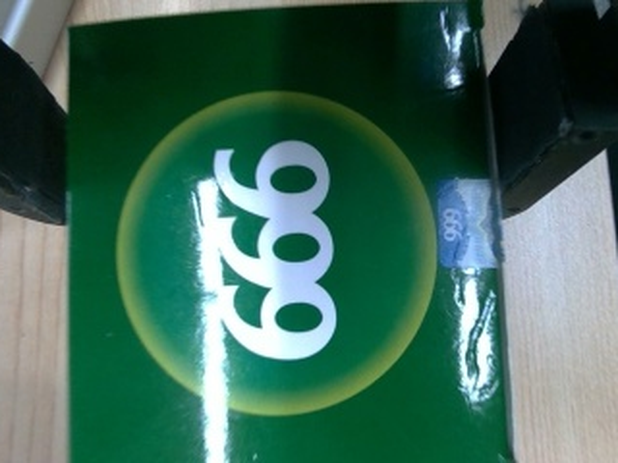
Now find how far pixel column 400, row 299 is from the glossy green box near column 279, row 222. Roughly 2.4 cm in a straight line.
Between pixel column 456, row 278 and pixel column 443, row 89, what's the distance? Best guess: 3.1 cm.
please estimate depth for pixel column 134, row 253 Depth: 7.1 cm.
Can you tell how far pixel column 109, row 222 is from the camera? Around 7.1 cm.
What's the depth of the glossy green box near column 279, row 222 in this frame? Roughly 7.0 cm.
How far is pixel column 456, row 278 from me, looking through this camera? 6.9 cm.
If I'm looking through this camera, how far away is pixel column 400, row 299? 6.9 cm or so.
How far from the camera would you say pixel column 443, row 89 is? 6.8 cm from the camera.
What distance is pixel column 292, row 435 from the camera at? That's 6.8 cm.
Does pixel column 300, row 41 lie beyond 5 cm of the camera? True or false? true
